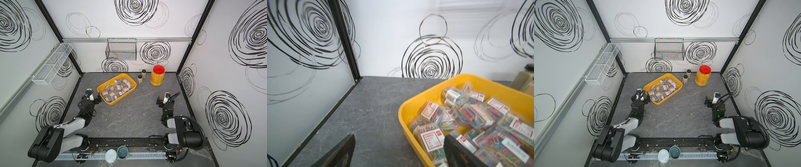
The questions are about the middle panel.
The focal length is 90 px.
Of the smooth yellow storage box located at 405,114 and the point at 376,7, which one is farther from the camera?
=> point at 376,7
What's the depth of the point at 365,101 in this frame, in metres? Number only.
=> 0.369
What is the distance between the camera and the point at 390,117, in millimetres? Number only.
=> 311
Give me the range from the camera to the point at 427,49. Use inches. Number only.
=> 18.5
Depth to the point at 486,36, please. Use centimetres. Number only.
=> 40.9
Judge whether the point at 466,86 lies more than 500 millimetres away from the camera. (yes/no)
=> no
